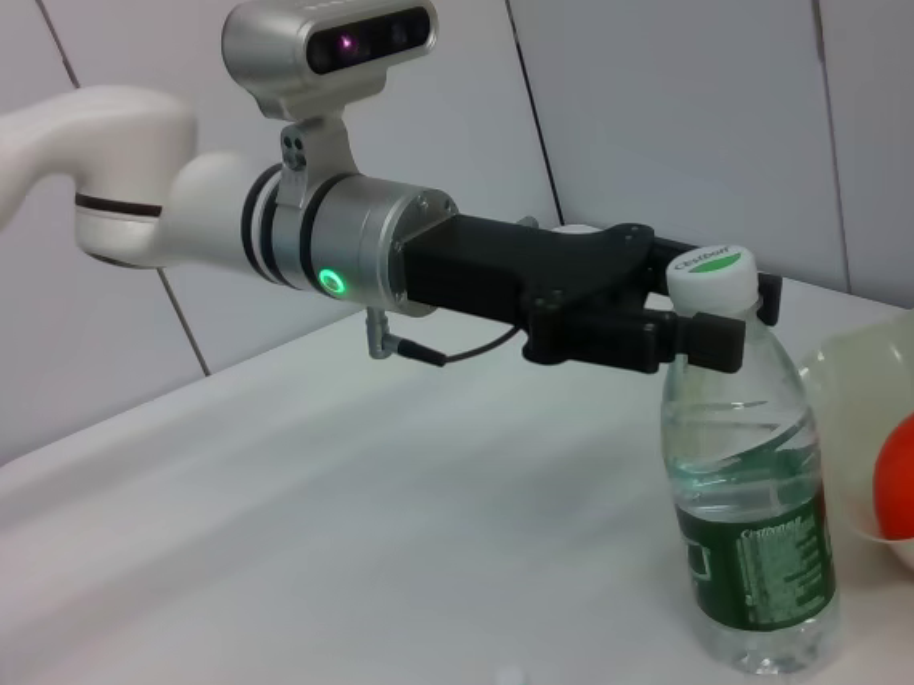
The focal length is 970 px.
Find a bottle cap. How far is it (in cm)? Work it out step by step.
Location: (714, 279)
Endpoints: (667, 282), (757, 278)
Size in the image = √((757 - 667)² + (282 - 278)²) = 90 px
Physical size ≈ 3.1 cm
Distance = focal length × physical size / size in the image = 970 × 3.1 / 90 = 33.4 cm
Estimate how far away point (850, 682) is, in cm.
38.9
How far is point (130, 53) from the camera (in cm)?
78.1
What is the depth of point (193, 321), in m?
0.866
